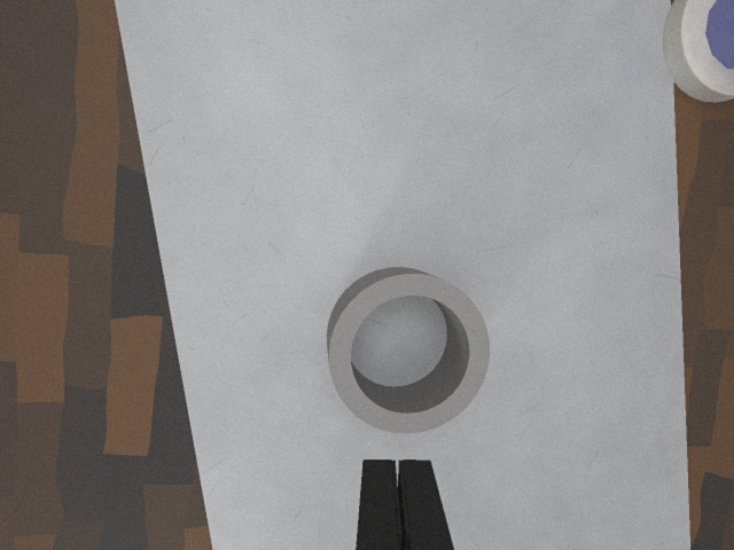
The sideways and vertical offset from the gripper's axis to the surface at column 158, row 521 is 16.0 cm to the left and 15.6 cm down.
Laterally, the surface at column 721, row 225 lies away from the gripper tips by 26.9 cm to the right.
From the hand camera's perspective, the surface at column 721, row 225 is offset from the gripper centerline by 4.4 cm up.
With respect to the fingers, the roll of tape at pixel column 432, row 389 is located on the right.
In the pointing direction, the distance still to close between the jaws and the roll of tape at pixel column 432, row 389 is 15.5 cm.
